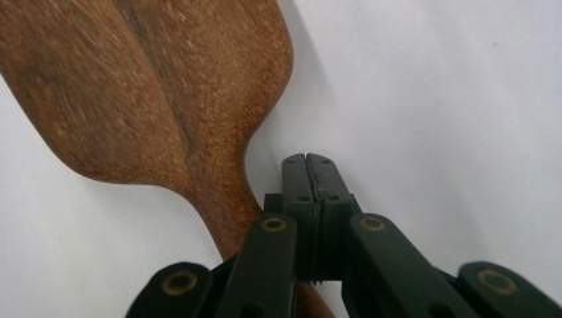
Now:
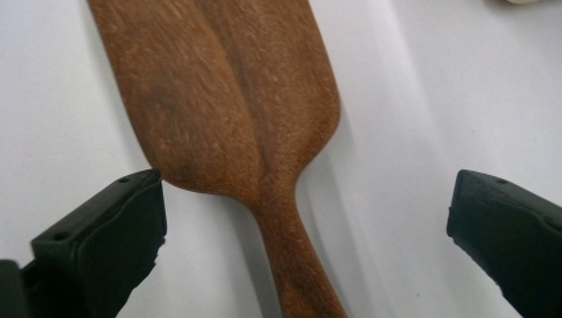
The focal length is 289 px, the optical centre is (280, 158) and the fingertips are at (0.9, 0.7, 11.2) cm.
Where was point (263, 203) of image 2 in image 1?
[197, 189]
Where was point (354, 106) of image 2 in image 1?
[322, 34]
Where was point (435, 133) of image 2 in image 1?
[440, 57]
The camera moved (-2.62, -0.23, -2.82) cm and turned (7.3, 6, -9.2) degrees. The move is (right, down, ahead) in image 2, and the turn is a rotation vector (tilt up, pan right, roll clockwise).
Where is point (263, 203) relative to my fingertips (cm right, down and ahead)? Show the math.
Match in image 1: (197, 189)
Lens distortion: small
With the camera's turn undone = (197, 189) rotated by (-7.3, -6, 9.2) degrees = (154, 212)
Parallax in x = 154 - 263 = -109 px
Pixels from centre = 154 - 280 = -126 px
Depth = (focal length * move right - pixels from centre * move ahead) / parallax = (289 * (-2.62) - (-126) * (-2.82)) / (-109) = (-757.18 - 355.32) / (-109) = -1112.5 / (-109) = 10.2 cm
Right of the camera = (x - centre x) * depth / focal length = (263 - 280) * 10.2 / 289 = -0.6 cm
Down from the camera = (y - centre y) * depth / focal length = (203 - 158) * 10.2 / 289 = 1.6 cm
From the fingertips = (right, down, depth) - fingertips = (-0.6, 1.6, 10.2) - (0.9, 0.7, 11.2) = (-1.5, 0.9, -1.0) cm
Is that point where the fingertips would close? yes
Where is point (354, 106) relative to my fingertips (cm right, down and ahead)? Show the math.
Match in image 1: (322, 34)
Lens distortion: small
With the camera's turn undone = (322, 34) rotated by (-7.3, -6, 9.2) degrees = (306, 82)
Parallax in x = 306 - 354 = -48 px
Pixels from centre = 306 - 280 = 26 px
Depth = (focal length * move right - pixels from centre * move ahead) / parallax = (289 * (-2.62) - 26 * (-2.82)) / (-48) = (-757.18 - (-73.32)) / (-48) = -683.86 / (-48) = 14.2 cm
Right of the camera = (x - centre x) * depth / focal length = (354 - 280) * 14.2 / 289 = 3.6 cm
Down from the camera = (y - centre y) * depth / focal length = (106 - 158) * 14.2 / 289 = -2.6 cm
From the fingertips = (right, down, depth) - fingertips = (3.6, -2.6, 14.2) - (0.9, 0.7, 11.2) = (2.7, -3.3, 3.0) cm
Is that point where the fingertips would close? no
